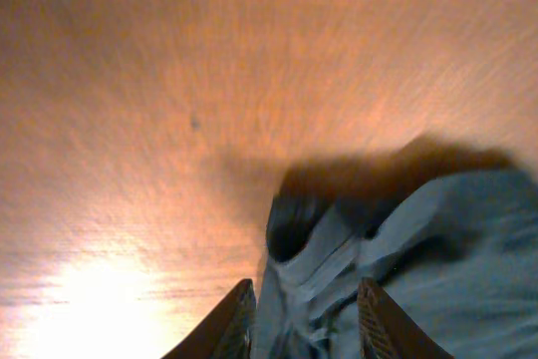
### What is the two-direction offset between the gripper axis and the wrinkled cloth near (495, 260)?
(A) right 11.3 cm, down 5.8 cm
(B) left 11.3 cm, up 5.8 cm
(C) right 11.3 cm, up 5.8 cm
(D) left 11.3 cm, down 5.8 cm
(A)

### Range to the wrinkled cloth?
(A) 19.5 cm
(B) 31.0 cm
(A)

